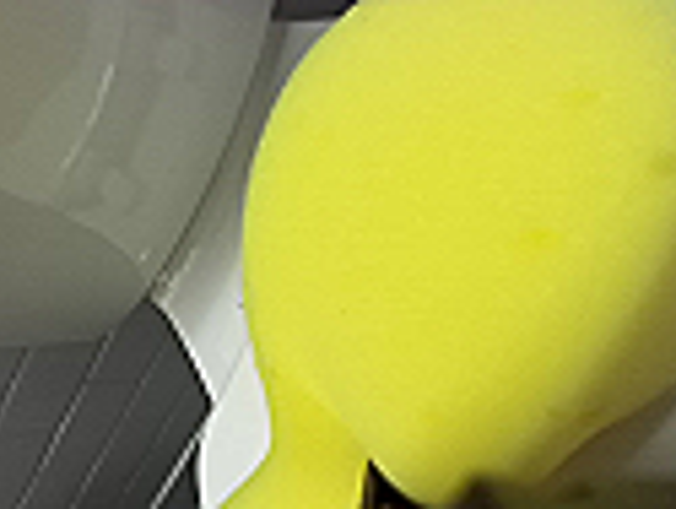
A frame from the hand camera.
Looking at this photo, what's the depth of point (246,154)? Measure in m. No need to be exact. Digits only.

0.31

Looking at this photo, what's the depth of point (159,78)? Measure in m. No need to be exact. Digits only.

0.27

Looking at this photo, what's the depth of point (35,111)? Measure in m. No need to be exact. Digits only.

0.24

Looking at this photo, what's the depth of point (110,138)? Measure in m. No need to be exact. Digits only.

0.27

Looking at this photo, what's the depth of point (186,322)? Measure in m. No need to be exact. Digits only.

0.33

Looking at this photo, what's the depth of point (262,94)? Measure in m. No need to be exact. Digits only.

0.31

